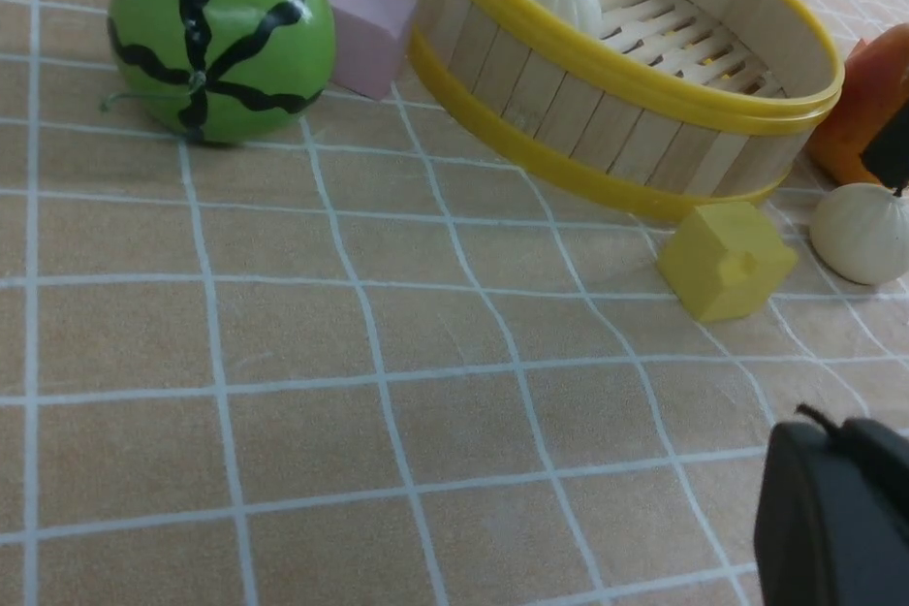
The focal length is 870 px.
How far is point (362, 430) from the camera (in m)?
0.265
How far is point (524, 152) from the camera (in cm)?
39.9
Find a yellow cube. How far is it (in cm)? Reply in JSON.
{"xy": [725, 260], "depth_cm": 34.5}
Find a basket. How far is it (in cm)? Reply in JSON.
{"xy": [656, 114], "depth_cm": 36.3}
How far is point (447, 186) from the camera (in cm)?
37.5
